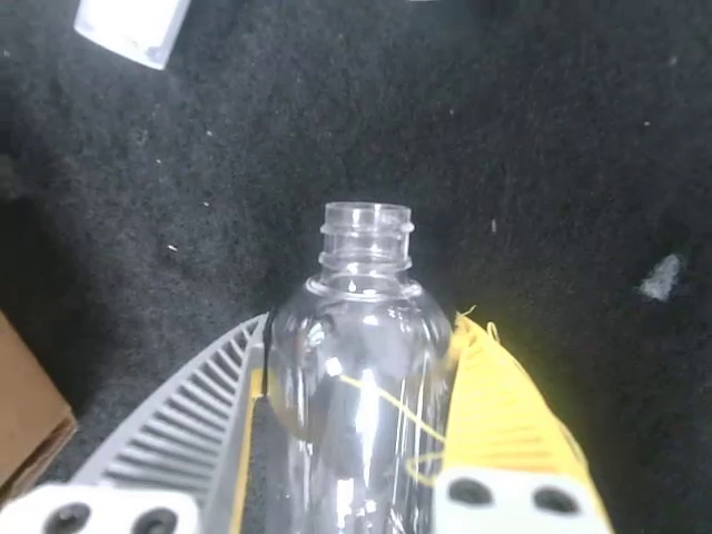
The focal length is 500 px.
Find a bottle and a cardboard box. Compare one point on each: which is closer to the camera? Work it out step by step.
Bottle: at (357, 350), depth ≈ 10.2 cm
Cardboard box: at (38, 423), depth ≈ 12.8 cm
Compare the depths: 10.2 < 12.8
Closer: bottle
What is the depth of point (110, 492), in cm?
7.2
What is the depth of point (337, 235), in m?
0.109
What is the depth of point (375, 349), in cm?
10.2
